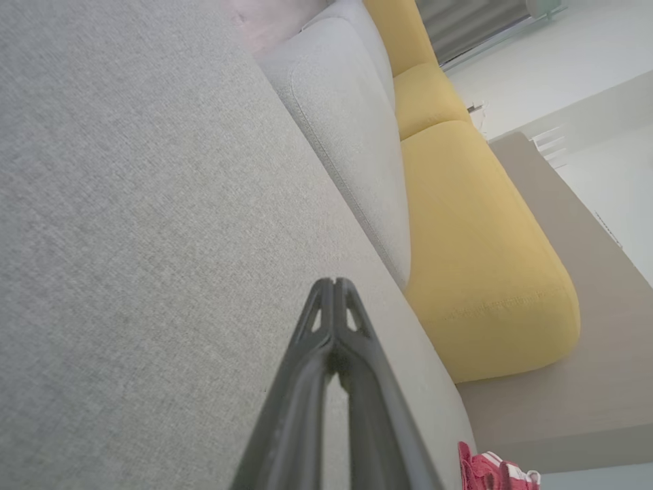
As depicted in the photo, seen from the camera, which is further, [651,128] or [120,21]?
[651,128]

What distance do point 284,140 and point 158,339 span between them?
0.834 ft

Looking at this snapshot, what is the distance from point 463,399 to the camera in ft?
2.93

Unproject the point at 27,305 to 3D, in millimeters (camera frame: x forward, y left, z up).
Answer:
(119, 110, -22)

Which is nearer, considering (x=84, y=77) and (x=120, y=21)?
(x=84, y=77)

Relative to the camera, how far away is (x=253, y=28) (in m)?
1.40

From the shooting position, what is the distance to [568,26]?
242.6cm

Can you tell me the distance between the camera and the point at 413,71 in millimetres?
2468

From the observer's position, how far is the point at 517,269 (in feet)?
2.46

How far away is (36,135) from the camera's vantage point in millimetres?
140

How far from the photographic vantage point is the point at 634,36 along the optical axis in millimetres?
1839

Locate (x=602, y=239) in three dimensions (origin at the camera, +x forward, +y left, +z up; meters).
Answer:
(1.041, -0.894, 0.017)

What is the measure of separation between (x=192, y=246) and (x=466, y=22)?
3.85 m

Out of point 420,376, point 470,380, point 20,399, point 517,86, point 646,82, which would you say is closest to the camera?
point 20,399

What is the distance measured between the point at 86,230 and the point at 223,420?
0.375 ft

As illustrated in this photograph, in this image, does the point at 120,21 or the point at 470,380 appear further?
the point at 470,380

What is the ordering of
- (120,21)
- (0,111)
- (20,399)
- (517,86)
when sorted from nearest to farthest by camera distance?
1. (20,399)
2. (0,111)
3. (120,21)
4. (517,86)

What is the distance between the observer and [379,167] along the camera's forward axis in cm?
77.3

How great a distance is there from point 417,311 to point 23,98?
0.79m

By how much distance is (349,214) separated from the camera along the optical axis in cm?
45.6

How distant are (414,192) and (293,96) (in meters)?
0.74

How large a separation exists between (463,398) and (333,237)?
30.82 inches

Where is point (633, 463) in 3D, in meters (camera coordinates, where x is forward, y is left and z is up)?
(0.791, -0.809, -0.575)
